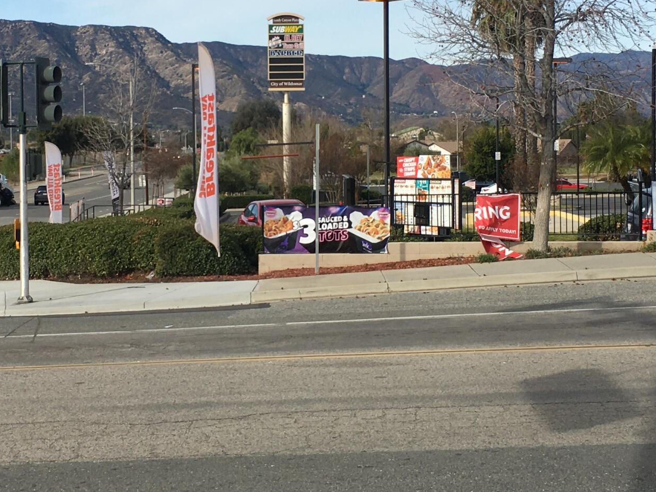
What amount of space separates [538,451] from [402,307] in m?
8.08

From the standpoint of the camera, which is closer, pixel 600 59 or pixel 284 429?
pixel 284 429

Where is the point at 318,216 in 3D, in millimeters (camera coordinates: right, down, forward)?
(-224, -658, 21173)

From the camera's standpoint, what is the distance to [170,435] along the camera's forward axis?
7933 mm

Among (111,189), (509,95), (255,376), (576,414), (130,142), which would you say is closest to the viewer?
(576,414)

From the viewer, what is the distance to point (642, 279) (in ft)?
57.1

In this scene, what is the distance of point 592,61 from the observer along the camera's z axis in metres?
20.7

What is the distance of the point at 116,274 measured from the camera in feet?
67.7

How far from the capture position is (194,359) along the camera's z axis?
442 inches

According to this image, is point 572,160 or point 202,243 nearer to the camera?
point 202,243

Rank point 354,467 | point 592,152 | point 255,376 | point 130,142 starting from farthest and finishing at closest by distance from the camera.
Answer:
point 130,142 → point 592,152 → point 255,376 → point 354,467

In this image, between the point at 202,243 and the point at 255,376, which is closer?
the point at 255,376

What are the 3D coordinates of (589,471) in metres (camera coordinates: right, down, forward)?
(1.77, 1.53, 6.89)

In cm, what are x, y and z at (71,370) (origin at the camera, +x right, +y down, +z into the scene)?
(-286, 138, 1070)

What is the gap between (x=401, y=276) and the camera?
735 inches

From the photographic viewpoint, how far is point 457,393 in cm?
915

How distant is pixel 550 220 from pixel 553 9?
6.56m

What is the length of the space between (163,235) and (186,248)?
0.60 meters

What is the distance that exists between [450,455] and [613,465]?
3.67 ft

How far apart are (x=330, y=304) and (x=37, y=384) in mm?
6948

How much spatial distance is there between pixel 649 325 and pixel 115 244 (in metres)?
11.7

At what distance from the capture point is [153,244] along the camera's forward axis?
67.1ft

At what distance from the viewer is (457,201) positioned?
75.7 ft
